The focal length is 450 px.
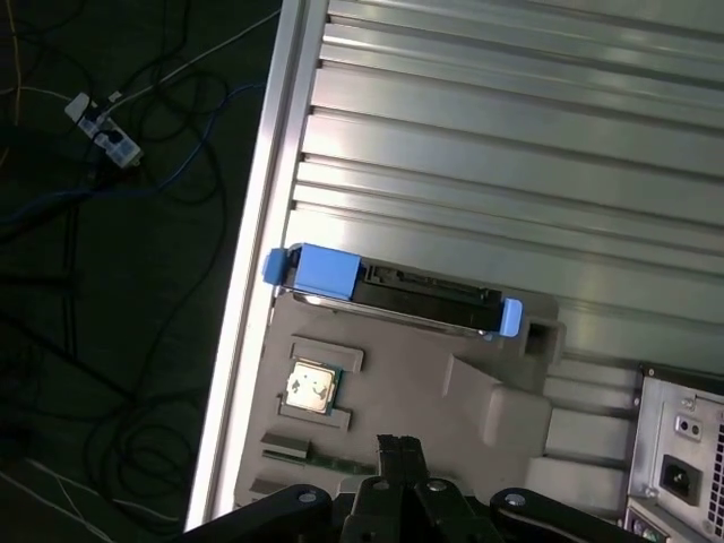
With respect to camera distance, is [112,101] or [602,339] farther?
[112,101]

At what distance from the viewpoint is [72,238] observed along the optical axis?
1.183 meters

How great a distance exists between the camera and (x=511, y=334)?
191mm

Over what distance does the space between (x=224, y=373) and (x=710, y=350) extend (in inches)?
15.27

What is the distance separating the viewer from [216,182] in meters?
1.188

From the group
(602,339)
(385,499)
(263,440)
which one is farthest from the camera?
(602,339)

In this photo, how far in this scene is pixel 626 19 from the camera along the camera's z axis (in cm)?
36.7

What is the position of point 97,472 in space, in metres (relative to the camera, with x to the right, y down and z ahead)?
(-0.700, 0.518, 1.173)

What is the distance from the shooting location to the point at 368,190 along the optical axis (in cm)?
36.1

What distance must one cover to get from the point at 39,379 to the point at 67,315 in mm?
188

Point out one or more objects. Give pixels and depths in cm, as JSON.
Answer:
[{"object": "blue-railed disk", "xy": [396, 296], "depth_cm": 20.1}]

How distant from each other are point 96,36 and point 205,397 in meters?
1.019

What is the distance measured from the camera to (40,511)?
1174mm

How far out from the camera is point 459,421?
345 mm

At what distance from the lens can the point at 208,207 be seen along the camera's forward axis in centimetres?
118.5

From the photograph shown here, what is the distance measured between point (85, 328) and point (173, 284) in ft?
0.867

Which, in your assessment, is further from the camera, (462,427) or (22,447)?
(22,447)

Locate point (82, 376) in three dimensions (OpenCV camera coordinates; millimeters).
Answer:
(-744, 263, 1177)
